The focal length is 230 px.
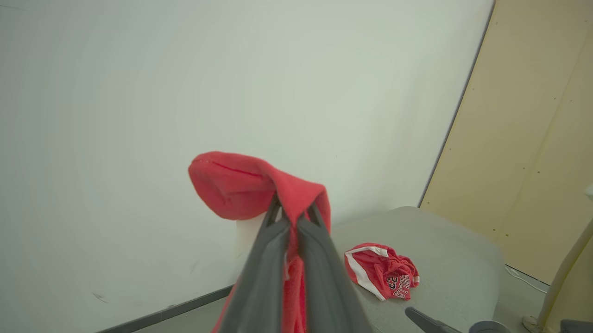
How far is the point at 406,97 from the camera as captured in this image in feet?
4.265

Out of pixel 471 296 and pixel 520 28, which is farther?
pixel 520 28

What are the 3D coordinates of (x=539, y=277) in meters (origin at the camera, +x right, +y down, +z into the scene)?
(1.756, 0.717, 1.517)

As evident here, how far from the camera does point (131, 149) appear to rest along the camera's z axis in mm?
576

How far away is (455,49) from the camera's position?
1.461m

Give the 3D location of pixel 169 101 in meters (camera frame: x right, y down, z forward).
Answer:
(-0.343, -0.207, 0.593)

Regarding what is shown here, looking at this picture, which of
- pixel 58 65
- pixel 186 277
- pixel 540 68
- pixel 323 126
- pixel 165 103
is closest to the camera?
pixel 58 65

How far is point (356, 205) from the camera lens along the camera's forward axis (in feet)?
4.412

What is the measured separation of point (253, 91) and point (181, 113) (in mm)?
230

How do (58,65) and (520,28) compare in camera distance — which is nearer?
(58,65)

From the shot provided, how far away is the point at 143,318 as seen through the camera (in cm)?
74.0

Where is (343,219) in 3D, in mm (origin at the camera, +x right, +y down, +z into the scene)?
(270, 241, 1296)

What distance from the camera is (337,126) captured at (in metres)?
1.015

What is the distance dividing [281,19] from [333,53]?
25.8cm

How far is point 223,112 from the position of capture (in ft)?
2.265

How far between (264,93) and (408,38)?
886 millimetres

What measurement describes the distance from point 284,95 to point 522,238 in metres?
1.992

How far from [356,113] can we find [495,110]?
4.122 ft

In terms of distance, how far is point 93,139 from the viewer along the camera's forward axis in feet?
1.709

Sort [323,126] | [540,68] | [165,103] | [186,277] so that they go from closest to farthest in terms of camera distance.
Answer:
[165,103] < [186,277] < [323,126] < [540,68]

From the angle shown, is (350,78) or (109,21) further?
(350,78)

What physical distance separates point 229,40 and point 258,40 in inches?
3.71

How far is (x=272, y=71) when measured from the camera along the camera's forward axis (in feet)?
2.424
